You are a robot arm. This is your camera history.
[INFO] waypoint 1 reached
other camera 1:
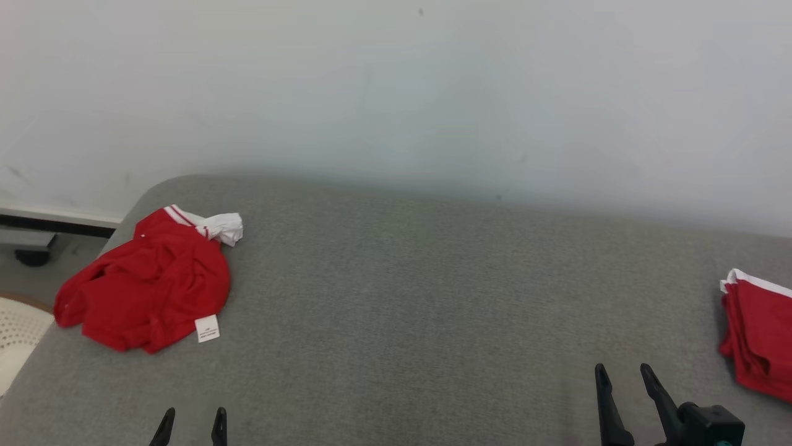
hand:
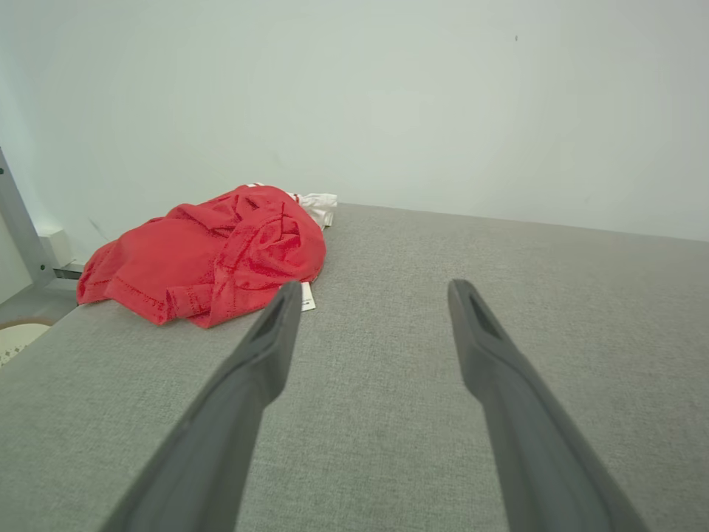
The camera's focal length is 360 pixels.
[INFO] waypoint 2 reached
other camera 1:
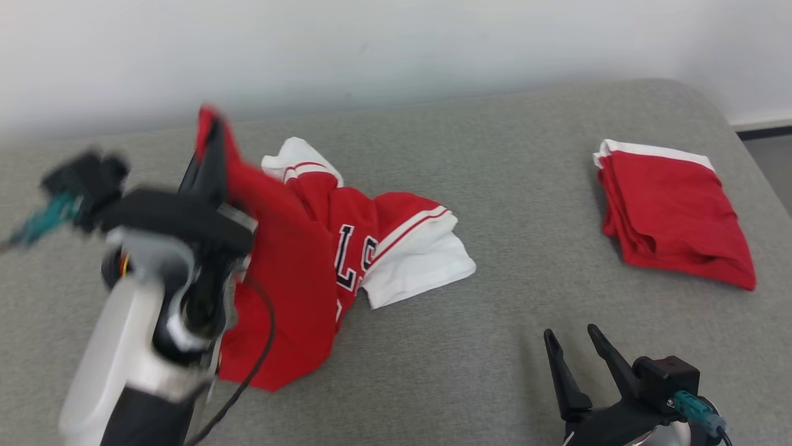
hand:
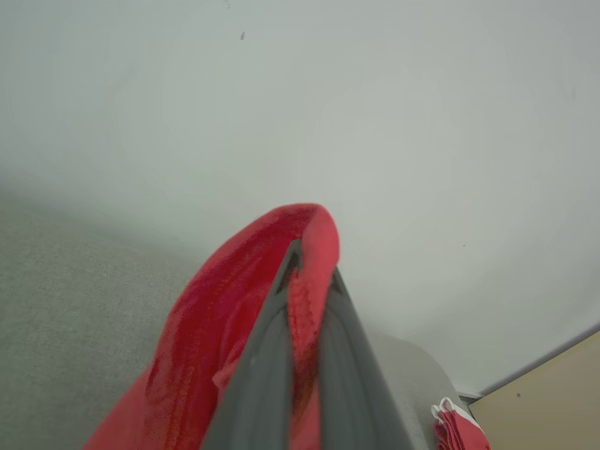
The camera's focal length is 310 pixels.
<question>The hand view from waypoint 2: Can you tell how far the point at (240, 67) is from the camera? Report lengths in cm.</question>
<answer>about 38 cm</answer>
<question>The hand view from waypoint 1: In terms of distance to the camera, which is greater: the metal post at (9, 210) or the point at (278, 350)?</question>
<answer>the metal post at (9, 210)</answer>
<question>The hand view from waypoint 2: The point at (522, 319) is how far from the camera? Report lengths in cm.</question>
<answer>about 91 cm</answer>
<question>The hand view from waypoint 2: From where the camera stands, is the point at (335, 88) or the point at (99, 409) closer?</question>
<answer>the point at (99, 409)</answer>
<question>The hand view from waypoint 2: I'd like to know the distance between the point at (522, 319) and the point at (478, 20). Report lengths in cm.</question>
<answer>about 90 cm</answer>
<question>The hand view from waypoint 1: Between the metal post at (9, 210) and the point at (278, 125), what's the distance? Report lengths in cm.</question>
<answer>about 60 cm</answer>
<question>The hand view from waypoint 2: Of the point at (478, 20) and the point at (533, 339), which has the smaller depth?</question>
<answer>the point at (478, 20)</answer>
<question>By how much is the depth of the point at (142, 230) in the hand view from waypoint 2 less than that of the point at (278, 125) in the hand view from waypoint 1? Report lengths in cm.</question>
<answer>21 cm</answer>
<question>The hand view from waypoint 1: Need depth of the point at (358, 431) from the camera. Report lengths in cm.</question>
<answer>about 21 cm</answer>
